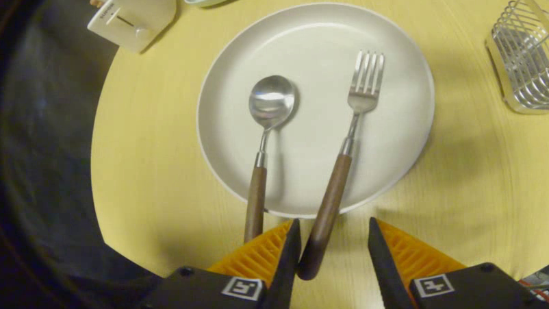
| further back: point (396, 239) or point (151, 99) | point (151, 99) |
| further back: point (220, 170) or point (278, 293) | point (220, 170) |
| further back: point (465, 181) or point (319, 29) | point (319, 29) |
